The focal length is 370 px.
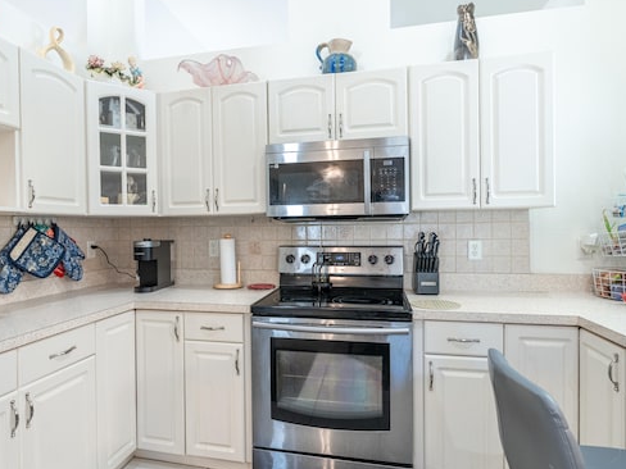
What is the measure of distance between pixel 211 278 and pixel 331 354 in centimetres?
114

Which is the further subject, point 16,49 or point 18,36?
point 18,36

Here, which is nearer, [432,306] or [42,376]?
[42,376]

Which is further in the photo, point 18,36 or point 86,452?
point 18,36

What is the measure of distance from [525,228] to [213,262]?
1.94m

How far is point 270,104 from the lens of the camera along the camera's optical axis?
2117 millimetres

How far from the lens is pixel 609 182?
2.12 m

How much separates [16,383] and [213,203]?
1.27 m

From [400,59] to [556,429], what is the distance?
6.86ft

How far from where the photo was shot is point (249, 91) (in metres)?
2.14

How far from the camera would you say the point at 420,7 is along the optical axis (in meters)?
2.44

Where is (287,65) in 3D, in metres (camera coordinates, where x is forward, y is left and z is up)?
(2.42, 0.17, 1.11)

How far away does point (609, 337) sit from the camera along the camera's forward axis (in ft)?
4.61

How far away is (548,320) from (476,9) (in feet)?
6.27

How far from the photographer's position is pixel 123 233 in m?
2.63

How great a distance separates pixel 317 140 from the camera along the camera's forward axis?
206cm

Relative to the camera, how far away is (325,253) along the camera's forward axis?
2270 mm

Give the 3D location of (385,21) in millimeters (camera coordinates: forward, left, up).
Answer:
(2301, -440, 1316)

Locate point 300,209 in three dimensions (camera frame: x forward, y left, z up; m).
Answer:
(2.01, 0.07, 0.14)

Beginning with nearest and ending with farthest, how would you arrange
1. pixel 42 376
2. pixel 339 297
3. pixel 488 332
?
pixel 42 376
pixel 488 332
pixel 339 297

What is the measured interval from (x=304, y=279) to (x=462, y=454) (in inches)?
46.1

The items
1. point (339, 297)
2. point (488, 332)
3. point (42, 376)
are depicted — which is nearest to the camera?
point (42, 376)

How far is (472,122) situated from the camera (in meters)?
1.95
